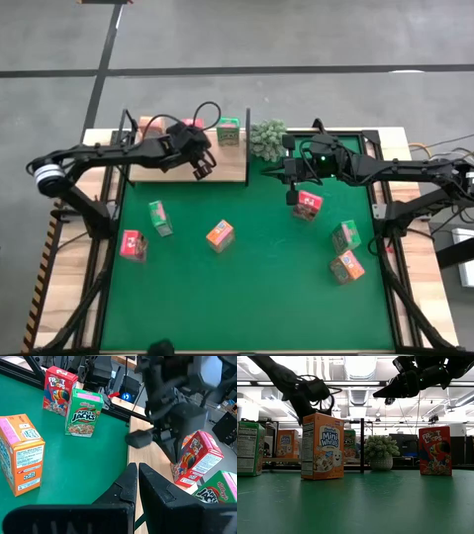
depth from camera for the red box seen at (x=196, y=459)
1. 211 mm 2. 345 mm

2. 345 mm

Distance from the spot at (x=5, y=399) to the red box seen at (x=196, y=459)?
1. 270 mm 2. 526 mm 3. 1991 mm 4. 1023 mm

2. 526 mm

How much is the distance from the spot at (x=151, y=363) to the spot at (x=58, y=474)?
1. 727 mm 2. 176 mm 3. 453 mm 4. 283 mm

4. 283 mm

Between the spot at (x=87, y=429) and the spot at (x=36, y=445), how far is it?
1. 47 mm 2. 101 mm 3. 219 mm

3. 219 mm

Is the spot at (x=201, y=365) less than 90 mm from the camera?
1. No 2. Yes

1. No

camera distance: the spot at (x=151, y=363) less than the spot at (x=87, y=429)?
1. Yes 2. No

1. Yes

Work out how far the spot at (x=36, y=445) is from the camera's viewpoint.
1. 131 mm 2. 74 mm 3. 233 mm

3. 233 mm

